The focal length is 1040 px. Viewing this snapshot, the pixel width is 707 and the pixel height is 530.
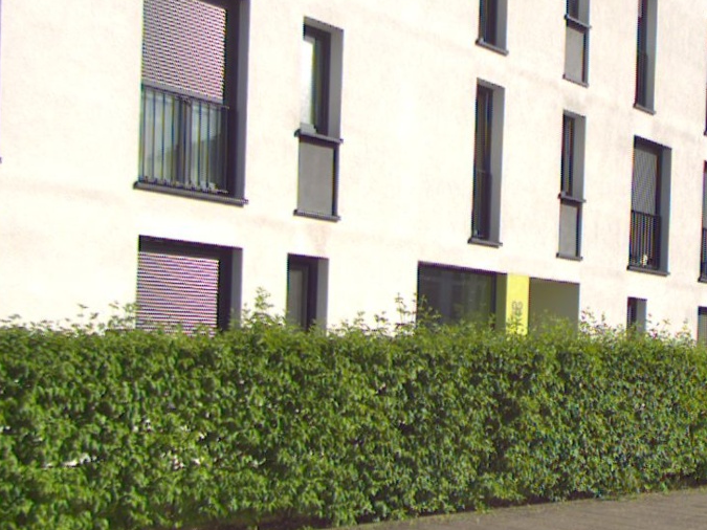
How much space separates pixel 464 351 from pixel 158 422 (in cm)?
274

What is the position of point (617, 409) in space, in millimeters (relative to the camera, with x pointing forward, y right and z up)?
(9812, 2562, -1333)

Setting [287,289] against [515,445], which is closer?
[515,445]

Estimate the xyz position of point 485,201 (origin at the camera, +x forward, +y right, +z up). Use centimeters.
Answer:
(1606, 205, 93)

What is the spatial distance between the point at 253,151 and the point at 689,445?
5.99 m

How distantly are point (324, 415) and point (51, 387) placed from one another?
81.9 inches

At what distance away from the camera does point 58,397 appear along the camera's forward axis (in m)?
6.60

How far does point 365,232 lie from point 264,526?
21.2ft

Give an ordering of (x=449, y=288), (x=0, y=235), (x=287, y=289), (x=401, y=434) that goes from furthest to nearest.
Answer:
(x=449, y=288) > (x=287, y=289) > (x=0, y=235) > (x=401, y=434)

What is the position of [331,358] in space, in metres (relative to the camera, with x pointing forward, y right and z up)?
(7.84, -0.16, -0.68)

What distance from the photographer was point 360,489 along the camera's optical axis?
805 cm

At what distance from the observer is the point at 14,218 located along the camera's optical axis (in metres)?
10.6

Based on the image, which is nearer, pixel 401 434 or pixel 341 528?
pixel 341 528

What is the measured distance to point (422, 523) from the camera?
7908 millimetres

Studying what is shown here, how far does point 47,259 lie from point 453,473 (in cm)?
470

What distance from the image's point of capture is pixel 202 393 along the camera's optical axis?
7246 millimetres

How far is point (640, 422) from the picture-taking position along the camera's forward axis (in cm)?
998

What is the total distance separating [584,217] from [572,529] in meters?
10.5

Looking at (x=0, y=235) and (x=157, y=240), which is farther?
(x=157, y=240)

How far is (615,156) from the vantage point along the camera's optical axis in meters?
18.2

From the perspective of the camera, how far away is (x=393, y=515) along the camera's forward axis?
27.2ft

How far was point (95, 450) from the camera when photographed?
7.03 metres

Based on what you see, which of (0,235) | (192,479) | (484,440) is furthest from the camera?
(0,235)
